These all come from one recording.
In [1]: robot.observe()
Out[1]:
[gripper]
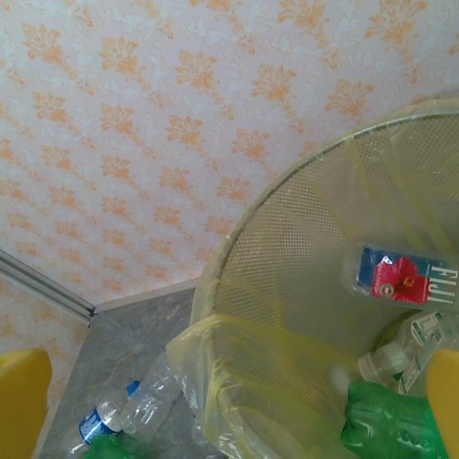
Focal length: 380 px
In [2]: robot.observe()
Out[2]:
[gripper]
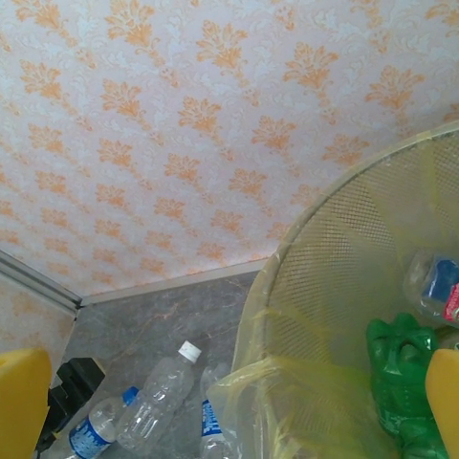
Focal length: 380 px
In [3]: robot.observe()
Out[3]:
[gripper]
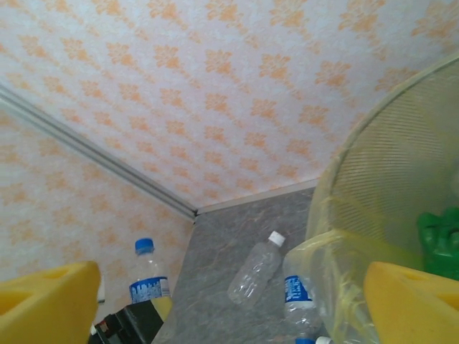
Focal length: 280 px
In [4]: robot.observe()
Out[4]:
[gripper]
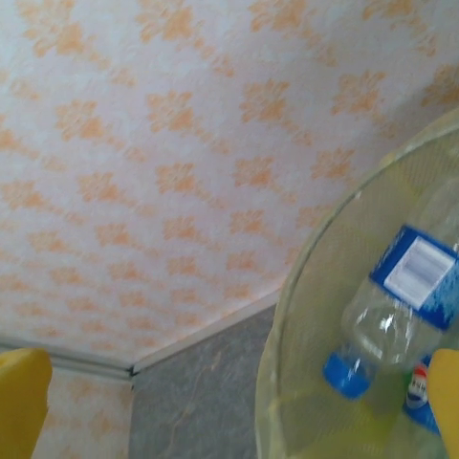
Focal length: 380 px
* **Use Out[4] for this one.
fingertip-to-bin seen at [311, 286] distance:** 173 millimetres
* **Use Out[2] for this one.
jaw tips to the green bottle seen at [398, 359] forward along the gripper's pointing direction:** 168 millimetres
